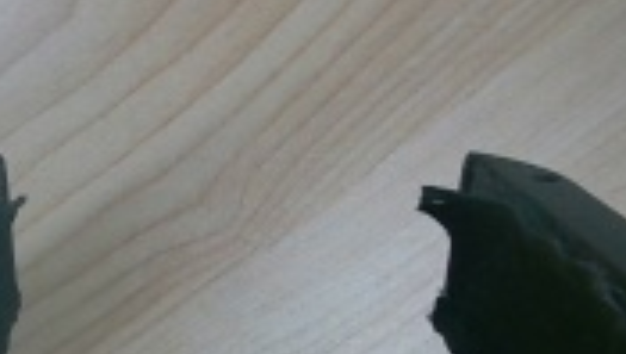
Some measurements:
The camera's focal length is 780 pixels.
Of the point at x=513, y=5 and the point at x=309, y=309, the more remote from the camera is the point at x=513, y=5.
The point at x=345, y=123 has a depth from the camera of 20.0 centimetres.
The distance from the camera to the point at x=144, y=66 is 18.6 centimetres.
